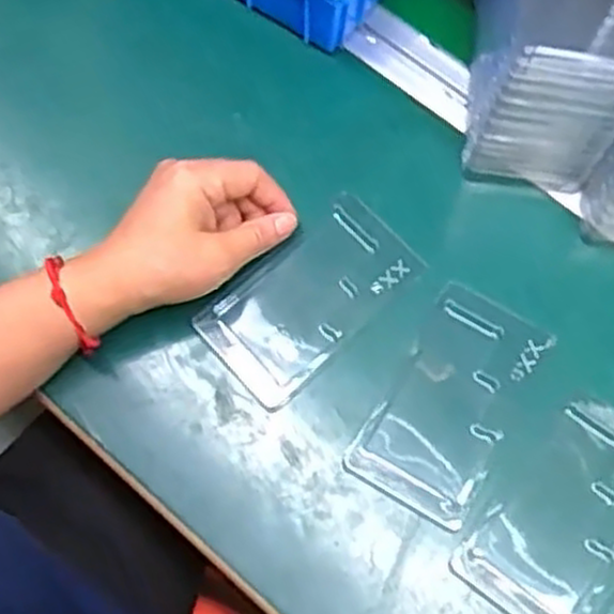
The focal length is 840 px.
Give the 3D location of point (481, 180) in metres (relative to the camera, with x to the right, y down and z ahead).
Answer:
(0.109, -0.079, 0.524)

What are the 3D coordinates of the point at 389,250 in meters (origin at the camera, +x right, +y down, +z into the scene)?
(0.050, -0.034, 0.504)

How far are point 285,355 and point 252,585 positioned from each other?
129 millimetres

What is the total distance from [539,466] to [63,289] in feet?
0.921

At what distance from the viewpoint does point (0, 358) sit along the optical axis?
0.446 m

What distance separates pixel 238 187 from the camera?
18.65 inches

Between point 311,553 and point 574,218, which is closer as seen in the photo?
point 311,553

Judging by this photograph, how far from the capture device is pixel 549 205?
1.715 feet

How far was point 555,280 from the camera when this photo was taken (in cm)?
50.4

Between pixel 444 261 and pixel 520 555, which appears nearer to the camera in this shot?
pixel 520 555

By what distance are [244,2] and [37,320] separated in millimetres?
263

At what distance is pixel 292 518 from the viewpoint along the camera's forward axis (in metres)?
0.468

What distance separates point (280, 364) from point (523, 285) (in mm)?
152

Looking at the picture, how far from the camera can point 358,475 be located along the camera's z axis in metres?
0.474

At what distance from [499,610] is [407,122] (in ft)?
0.981

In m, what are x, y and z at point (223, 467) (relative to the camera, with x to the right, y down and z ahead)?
(-0.048, 0.092, 0.477)

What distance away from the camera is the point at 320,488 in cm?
47.2

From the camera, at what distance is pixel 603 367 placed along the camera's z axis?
1.594 feet

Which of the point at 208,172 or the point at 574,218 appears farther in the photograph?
the point at 574,218

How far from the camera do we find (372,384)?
48.9cm

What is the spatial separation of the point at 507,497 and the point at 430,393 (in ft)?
0.235
